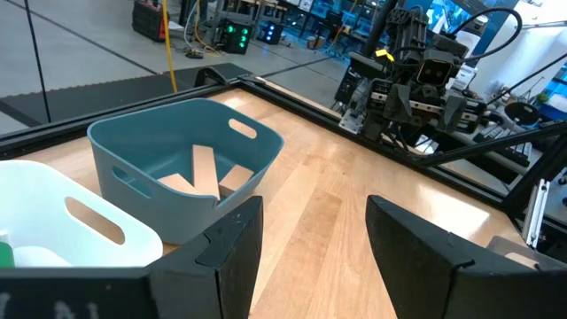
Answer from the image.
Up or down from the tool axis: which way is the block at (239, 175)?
down
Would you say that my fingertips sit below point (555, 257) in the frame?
no
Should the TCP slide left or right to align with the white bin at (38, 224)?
left
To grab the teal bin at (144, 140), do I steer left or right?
left
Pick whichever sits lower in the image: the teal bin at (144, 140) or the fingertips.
the fingertips
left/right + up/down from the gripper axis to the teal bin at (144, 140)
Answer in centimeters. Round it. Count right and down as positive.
(-18, 4)
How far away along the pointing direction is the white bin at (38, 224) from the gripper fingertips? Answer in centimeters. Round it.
10
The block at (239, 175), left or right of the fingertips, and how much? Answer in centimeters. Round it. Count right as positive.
-8
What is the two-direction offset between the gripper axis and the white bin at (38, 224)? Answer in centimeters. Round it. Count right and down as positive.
(-21, 7)
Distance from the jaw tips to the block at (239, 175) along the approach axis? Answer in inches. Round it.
11
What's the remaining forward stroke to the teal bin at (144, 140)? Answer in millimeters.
235
